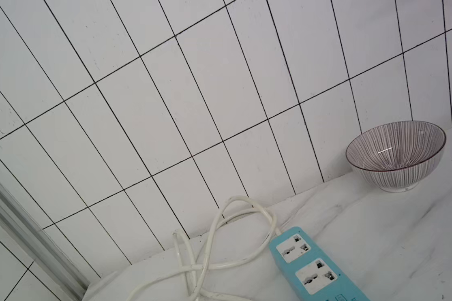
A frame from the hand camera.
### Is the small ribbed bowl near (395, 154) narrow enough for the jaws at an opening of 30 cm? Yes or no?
Yes.

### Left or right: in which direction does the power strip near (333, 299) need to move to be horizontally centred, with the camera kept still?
left

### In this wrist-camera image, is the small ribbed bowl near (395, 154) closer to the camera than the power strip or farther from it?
farther

